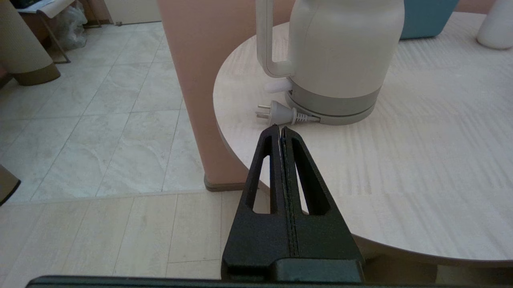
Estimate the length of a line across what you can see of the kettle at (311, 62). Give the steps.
Physical size ≈ 16.6 cm
Opposite edges: (259, 62), (390, 62)
Size in pixels = 390 − 259 = 131 px
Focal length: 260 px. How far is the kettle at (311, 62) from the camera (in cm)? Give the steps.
Distance from the camera = focal length × physical size / size in pixels = 260 × 16.6 / 131 = 32.9 cm
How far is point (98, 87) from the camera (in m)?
1.642
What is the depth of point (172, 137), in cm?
134.9
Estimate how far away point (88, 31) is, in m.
2.129
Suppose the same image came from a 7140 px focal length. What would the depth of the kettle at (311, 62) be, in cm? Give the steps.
Distance from the camera = focal length × physical size / size in pixels = 7140 × 16.6 / 131 = 904.8 cm
